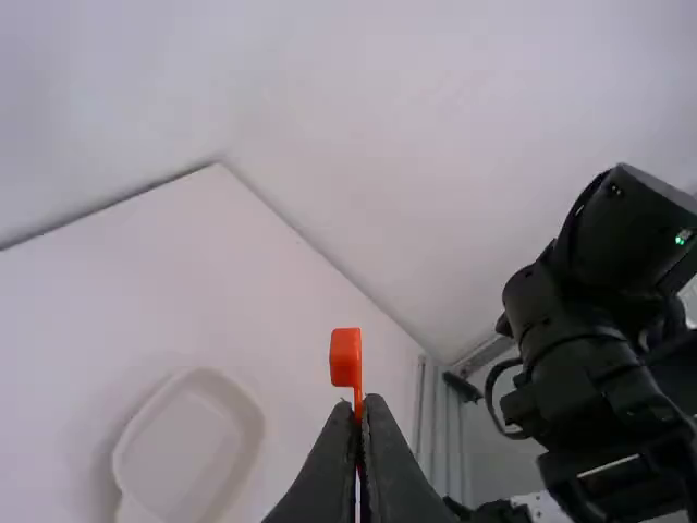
> How much distance separates the camera from pixel column 126, row 447, in inches?
16.7 inches
> Can you tell how far pixel column 444, row 52 is from the camera, in inches?
32.2 inches
> Depth to pixel column 373, row 155, please. (in inches)
36.7 inches
> Has pixel column 304, row 207 got more than 20 inches of space between it and the camera? (yes/no)
yes
> Which is nearest the camera out of pixel column 296, row 62 and pixel column 84, row 16?
pixel column 84, row 16
> How far is it from pixel column 126, row 447 over to pixel column 444, row 52, in inches?
32.2 inches
> How far is pixel column 441, row 488 from me, looking through this camera, in inches?
29.0 inches
> What is the Euclidean distance between pixel column 84, row 16 and pixel column 441, row 488, in inches?
32.1 inches
